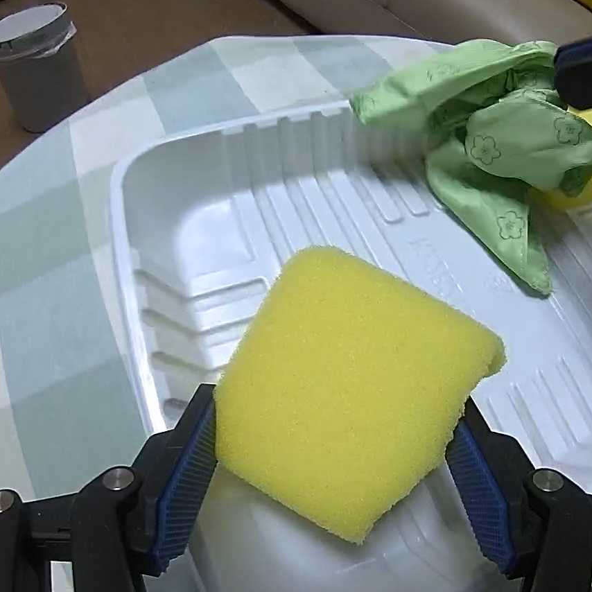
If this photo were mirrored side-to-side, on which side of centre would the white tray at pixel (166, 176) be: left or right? Right
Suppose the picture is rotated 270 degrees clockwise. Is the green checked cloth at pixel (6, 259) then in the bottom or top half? Bottom
